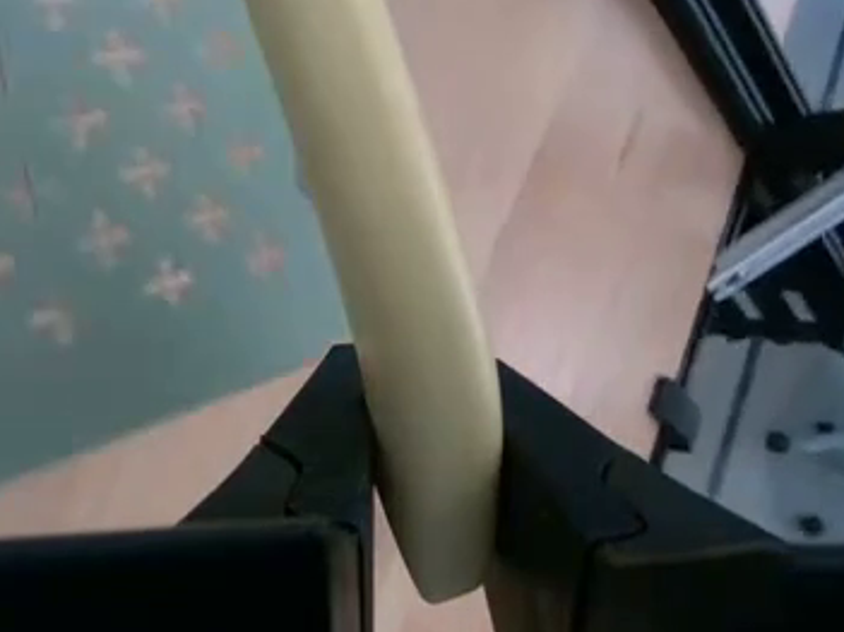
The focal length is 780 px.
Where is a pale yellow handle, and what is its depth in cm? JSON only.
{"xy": [455, 505], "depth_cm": 6.8}
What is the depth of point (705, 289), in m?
0.51
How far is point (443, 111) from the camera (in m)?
0.36
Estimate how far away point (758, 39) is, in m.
0.52
